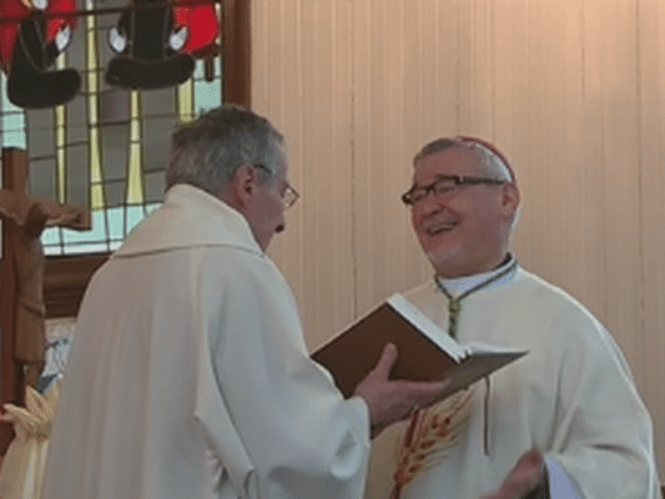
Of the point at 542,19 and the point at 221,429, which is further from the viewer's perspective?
the point at 542,19

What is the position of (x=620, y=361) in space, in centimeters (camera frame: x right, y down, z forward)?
(77, 30, 723)

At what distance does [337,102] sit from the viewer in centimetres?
1180

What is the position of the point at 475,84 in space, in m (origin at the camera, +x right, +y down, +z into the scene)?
(0.61, -0.71, 11.55)

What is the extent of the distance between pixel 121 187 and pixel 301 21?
1.35 m

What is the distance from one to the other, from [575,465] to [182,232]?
1377 millimetres

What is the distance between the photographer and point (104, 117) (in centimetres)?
1288

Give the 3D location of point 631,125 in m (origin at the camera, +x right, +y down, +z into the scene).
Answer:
(1.24, -0.52, 11.24)

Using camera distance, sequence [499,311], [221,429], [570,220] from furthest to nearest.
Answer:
[570,220] → [499,311] → [221,429]

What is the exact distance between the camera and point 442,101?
38.1 feet

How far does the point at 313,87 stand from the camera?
38.8 ft

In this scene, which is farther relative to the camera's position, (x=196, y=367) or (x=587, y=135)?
(x=587, y=135)

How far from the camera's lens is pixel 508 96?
37.7ft

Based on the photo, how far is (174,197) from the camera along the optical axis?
5.97 m

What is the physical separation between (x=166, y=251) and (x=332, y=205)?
595 centimetres

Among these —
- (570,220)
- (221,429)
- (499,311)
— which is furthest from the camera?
(570,220)

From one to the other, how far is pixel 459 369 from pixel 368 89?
5.56 meters

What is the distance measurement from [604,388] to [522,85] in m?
4.61

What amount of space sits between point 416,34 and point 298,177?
2.63ft

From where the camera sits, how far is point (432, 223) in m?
7.25

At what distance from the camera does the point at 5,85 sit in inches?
517

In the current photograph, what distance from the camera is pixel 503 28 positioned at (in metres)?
11.5

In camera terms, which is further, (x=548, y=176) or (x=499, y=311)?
(x=548, y=176)
